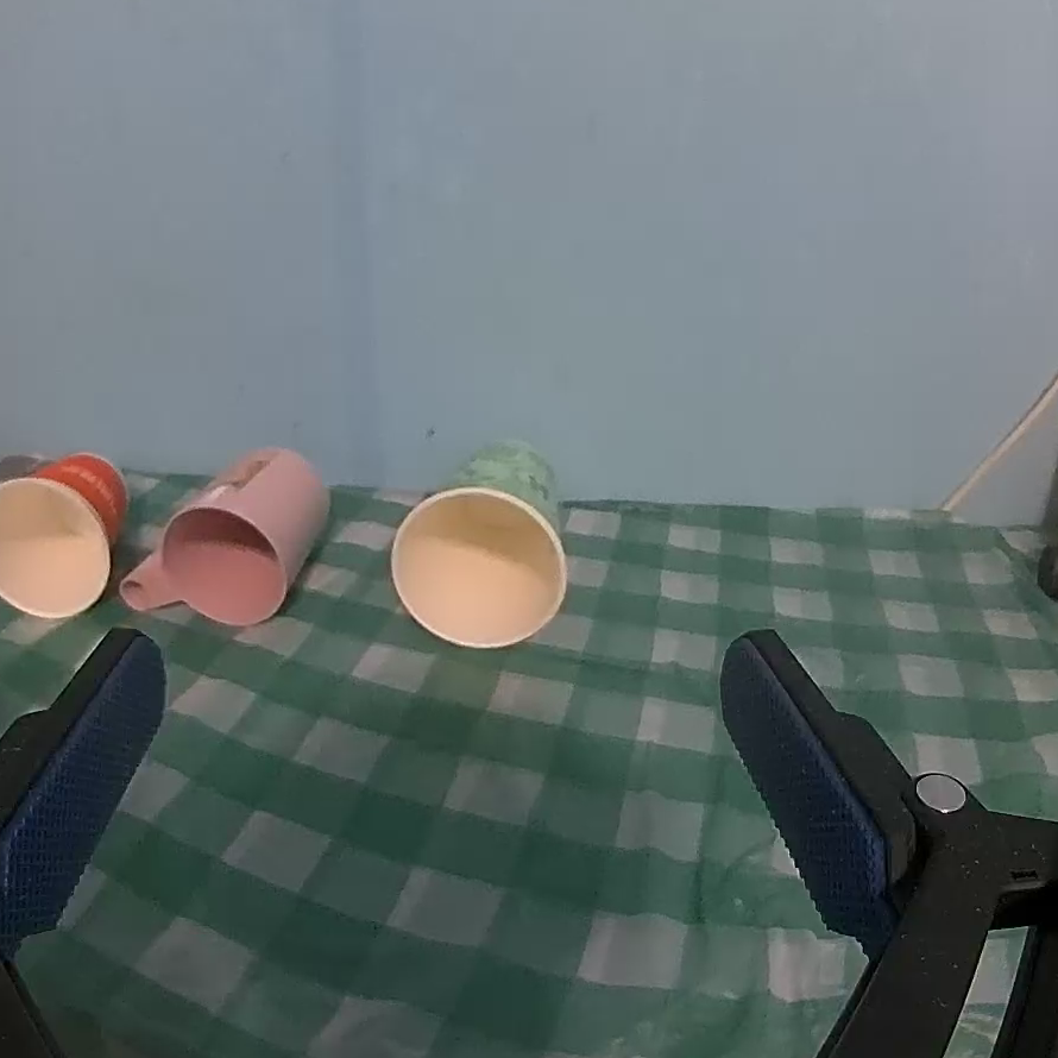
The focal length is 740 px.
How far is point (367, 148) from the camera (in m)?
0.447
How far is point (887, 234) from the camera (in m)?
0.388
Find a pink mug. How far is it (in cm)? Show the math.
Position in the image: (233, 552)
Edge pixels: (191, 607), (303, 459)
Span in the image = √((303 − 191)² + (607 − 459)²) = 186 px
True span ≈ 10.9 cm
Distance = focal length × true span / span in the image = 740 × 10.9 / 186 = 43.4 cm
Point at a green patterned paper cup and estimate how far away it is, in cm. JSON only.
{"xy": [477, 558], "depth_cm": 40.6}
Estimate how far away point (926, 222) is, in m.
0.377
